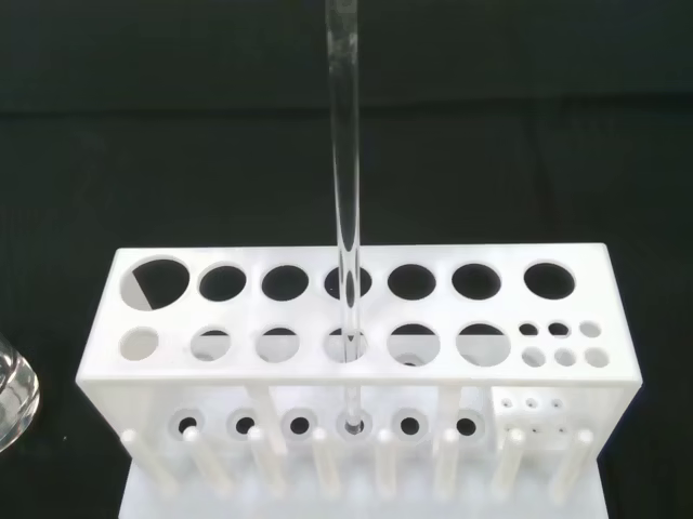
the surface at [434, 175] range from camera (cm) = 45.7
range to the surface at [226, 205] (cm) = 44.8
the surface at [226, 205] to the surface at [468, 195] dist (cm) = 16.3
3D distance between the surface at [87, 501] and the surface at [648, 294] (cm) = 32.5
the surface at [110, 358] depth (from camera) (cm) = 27.7
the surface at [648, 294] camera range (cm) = 38.9
